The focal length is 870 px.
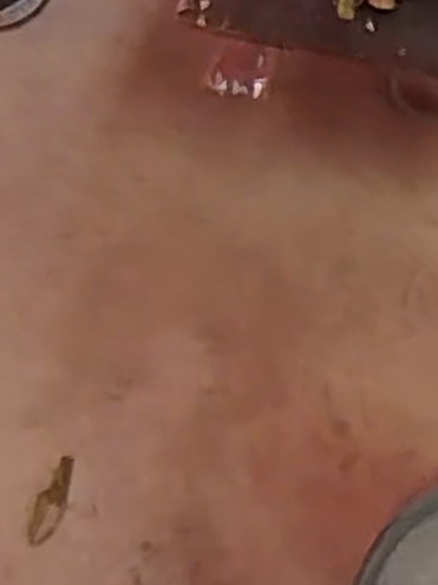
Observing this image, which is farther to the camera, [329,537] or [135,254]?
[135,254]

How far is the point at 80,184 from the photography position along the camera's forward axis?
1230 millimetres

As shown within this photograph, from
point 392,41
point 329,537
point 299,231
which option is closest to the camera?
point 392,41

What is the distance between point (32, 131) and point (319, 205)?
0.42 m

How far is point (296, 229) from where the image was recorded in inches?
46.65

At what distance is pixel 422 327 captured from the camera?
1098 mm

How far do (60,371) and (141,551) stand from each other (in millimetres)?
246

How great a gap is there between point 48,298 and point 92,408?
168 millimetres

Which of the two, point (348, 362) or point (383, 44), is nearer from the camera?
point (383, 44)

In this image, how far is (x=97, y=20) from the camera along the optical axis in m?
1.25

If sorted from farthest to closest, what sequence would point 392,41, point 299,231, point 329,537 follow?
point 299,231
point 329,537
point 392,41

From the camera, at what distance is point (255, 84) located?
1.20m

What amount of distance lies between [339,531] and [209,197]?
471mm

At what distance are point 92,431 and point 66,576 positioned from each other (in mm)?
167

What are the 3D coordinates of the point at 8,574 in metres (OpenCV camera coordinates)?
(-0.247, 0.332, 1.095)

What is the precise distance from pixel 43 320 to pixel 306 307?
1.155 feet

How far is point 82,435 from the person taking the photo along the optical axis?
112.3cm

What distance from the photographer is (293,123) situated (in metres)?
1.20

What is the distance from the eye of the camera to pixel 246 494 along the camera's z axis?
1.09 meters

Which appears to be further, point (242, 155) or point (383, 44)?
point (242, 155)

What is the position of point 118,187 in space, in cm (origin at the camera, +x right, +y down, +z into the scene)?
(-14.0, -15.0, 123.1)

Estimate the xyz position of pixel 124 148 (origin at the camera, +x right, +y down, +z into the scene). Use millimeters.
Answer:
(-134, -207, 1239)

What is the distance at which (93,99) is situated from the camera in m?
1.25
